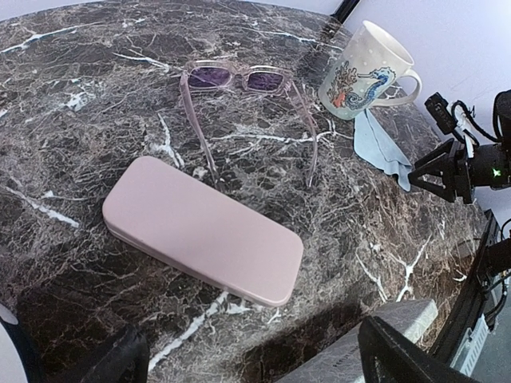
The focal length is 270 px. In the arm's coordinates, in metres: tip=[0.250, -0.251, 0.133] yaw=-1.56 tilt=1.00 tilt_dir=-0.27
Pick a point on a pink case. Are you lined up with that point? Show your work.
Pink case: pixel (158, 209)
Where the gripper would land if lowered straight down: (192, 335)
Error right in the image: about -0.038 m
Error up in the image: about 0.089 m
Image right, in the arm's axes = (cos(yaw), sin(yaw)) = (cos(-1.56), sin(-1.56)) = (0.011, -1.000)
Image up, in the arm's axes = (-sin(yaw), cos(yaw)) = (1.000, 0.011)
Move = error right * image right + error up * image up = -0.038 * (0.011, -1.000) + 0.089 * (1.000, 0.011) = (0.089, 0.039) m
Goal = tip + move = (0.250, -0.251) + (0.089, 0.039) = (0.339, -0.212) m
Length of the move = sqrt(0.089^2 + 0.039^2) = 0.097 m
Lined up (within 0.02 m)? 0.097 >= 0.02, so no
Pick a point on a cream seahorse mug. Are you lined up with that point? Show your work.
Cream seahorse mug: pixel (373, 60)
Where the gripper would land if lowered straight down: (192, 335)
Error right in the image: about 0.174 m
Error up in the image: about 0.297 m
Image right, in the arm's axes = (cos(yaw), sin(yaw)) = (cos(-1.56), sin(-1.56)) = (0.011, -1.000)
Image up, in the arm's axes = (-sin(yaw), cos(yaw)) = (1.000, 0.011)
Move = error right * image right + error up * image up = 0.174 * (0.011, -1.000) + 0.297 * (1.000, 0.011) = (0.299, -0.171) m
Goal = tip + move = (0.250, -0.251) + (0.299, -0.171) = (0.549, -0.422) m
Length of the move = sqrt(0.299^2 + (-0.171)^2) = 0.344 m
Lined up (within 0.02 m)? 0.344 >= 0.02, so no
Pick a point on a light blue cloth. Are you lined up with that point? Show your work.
Light blue cloth: pixel (375, 147)
Where the gripper would land if lowered straight down: (192, 335)
Error right in the image: about 0.265 m
Error up in the image: about 0.263 m
Image right, in the arm's axes = (cos(yaw), sin(yaw)) = (cos(-1.56), sin(-1.56)) = (0.011, -1.000)
Image up, in the arm's axes = (-sin(yaw), cos(yaw)) = (1.000, 0.011)
Move = error right * image right + error up * image up = 0.265 * (0.011, -1.000) + 0.263 * (1.000, 0.011) = (0.266, -0.262) m
Goal = tip + move = (0.250, -0.251) + (0.266, -0.262) = (0.516, -0.513) m
Length of the move = sqrt(0.266^2 + (-0.262)^2) = 0.373 m
Lined up (within 0.02 m)? 0.373 >= 0.02, so no
